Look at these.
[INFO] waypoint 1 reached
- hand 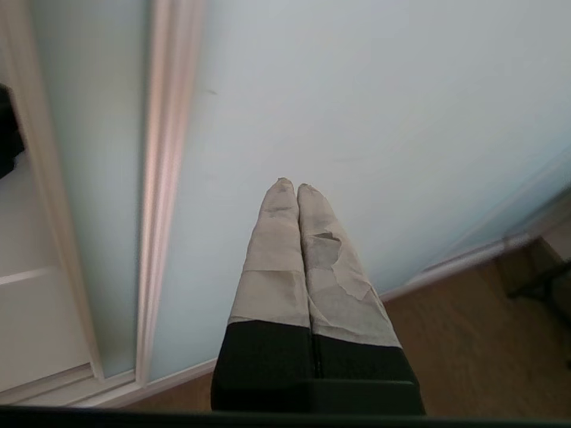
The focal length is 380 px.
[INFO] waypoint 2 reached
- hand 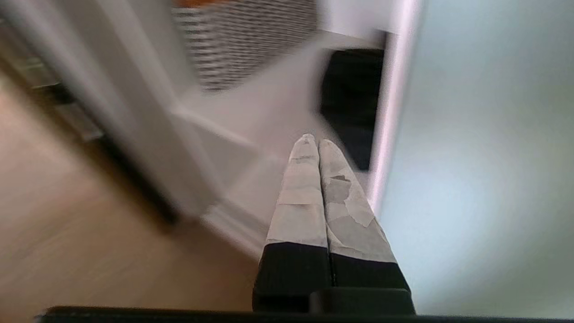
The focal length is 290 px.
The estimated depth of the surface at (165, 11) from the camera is 0.68 m.
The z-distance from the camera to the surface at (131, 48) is 0.65 m.
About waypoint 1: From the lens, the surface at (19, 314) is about 0.85 m away.
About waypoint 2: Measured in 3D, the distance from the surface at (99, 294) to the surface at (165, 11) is 0.94 m.
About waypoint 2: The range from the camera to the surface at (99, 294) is 0.99 m.
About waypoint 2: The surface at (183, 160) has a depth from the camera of 0.90 m.
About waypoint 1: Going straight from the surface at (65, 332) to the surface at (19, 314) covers 0.11 m.
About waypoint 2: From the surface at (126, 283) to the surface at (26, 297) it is 0.35 m.
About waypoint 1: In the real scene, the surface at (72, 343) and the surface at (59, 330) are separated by 0.04 m, point to point.
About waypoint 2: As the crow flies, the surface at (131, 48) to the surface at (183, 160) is 0.35 m.
